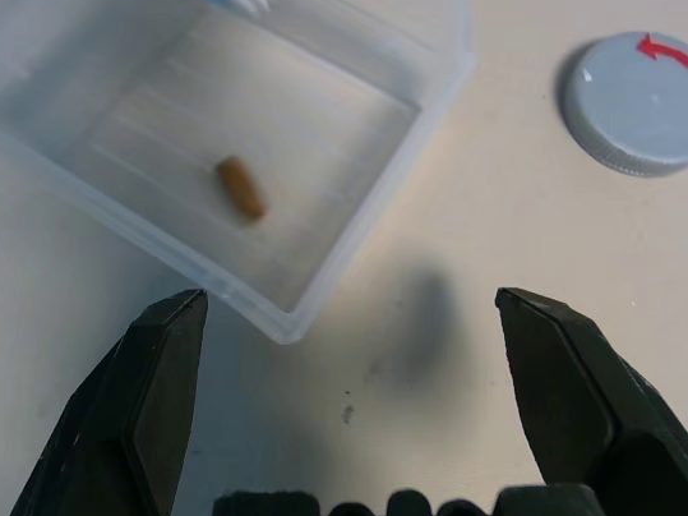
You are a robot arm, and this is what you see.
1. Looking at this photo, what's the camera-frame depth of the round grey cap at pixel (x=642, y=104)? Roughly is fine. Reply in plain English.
The range from the camera to the round grey cap at pixel (x=642, y=104) is 18 cm.
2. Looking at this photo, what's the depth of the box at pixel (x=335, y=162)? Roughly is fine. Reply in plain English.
The range from the camera to the box at pixel (x=335, y=162) is 17 cm.
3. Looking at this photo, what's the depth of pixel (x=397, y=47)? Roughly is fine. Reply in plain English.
The range from the camera to pixel (x=397, y=47) is 18 cm.
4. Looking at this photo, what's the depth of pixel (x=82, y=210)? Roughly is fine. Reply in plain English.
The range from the camera to pixel (x=82, y=210) is 17 cm.
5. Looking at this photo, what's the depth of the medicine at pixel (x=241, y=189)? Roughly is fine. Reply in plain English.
The range from the camera to the medicine at pixel (x=241, y=189) is 16 cm.
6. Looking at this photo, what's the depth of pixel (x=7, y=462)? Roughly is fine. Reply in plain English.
The range from the camera to pixel (x=7, y=462) is 14 cm.
